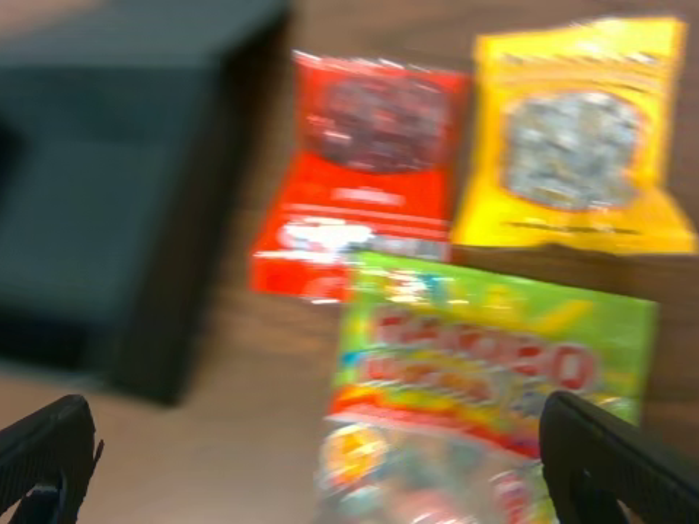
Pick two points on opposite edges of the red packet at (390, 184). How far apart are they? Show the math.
Physical size ≈ 9.1 cm
Edges: (289, 174), (446, 191)
Size in the image = sqrt((446 - 289)^2 + (191 - 174)^2) = 158 px
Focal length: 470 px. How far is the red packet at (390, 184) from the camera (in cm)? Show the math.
Distance from the camera = focal length * physical size / size in the image = 470 * 9.1 / 158 = 27.1 cm
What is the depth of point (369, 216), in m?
0.26
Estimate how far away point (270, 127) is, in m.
0.33
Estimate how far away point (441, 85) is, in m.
0.29
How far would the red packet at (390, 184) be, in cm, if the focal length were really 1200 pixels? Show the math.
Distance from the camera = focal length * physical size / size in the image = 1200 * 9.1 / 158 = 69.1 cm
